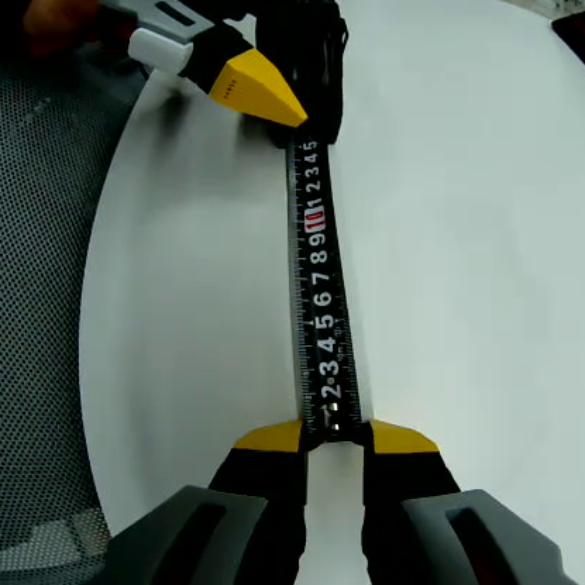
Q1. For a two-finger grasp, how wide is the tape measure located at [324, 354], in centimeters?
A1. 2.2 cm.

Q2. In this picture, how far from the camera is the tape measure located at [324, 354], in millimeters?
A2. 116 mm.

